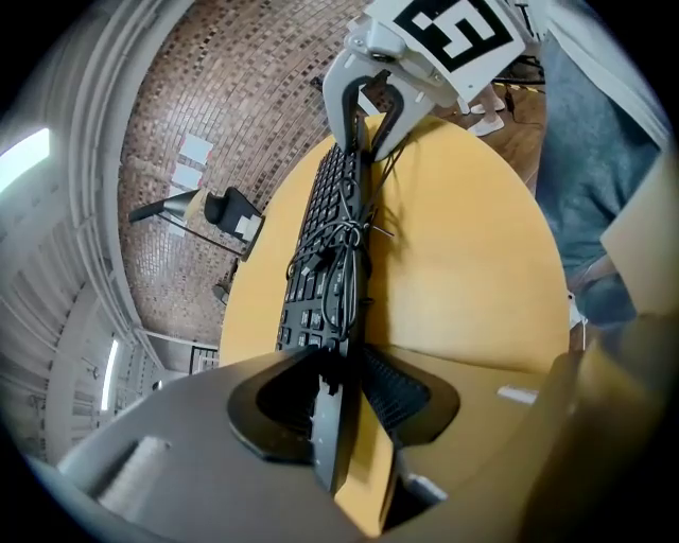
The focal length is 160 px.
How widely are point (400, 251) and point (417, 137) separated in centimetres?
14.0

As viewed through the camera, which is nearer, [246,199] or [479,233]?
[479,233]

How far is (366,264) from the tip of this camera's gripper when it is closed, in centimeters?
6.1

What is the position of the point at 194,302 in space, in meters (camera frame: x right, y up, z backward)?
(-2.539, -0.604, -2.246)

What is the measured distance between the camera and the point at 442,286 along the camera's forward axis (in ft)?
0.29

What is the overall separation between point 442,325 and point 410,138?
0.20 m

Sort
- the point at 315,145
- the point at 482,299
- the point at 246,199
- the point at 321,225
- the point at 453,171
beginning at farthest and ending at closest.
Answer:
the point at 315,145 → the point at 246,199 → the point at 321,225 → the point at 453,171 → the point at 482,299

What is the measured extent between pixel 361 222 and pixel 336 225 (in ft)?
0.07

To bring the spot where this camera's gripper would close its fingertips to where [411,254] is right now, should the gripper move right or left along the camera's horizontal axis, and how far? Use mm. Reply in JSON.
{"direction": "right", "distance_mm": 45}

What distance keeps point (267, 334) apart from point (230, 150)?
166.6 centimetres

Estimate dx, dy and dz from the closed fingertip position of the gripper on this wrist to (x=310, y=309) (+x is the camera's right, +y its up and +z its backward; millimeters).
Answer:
(-32, 20, -21)

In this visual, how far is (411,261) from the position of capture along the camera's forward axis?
10.9 cm

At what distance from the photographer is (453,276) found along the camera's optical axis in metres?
0.08

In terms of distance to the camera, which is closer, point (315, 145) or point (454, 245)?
point (454, 245)

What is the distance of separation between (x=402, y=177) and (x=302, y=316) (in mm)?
159

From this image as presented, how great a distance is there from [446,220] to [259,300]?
35.3 centimetres

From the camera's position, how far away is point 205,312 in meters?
2.48

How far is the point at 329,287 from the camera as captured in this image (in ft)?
0.40

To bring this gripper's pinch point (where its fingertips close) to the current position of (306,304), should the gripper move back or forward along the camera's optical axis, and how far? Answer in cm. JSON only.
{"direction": "forward", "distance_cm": 2.6}

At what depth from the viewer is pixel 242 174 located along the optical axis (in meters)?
1.27

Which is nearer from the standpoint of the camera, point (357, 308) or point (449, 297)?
point (449, 297)

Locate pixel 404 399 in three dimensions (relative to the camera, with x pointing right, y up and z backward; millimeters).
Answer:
(29, -57, -56)

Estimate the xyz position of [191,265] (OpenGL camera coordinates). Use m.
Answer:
(-2.025, 0.042, -1.758)

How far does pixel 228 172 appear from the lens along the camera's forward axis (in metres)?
1.21

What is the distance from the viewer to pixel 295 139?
119.0 centimetres

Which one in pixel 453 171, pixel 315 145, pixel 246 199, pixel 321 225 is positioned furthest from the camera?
pixel 315 145

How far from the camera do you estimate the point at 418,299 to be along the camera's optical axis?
0.317 ft
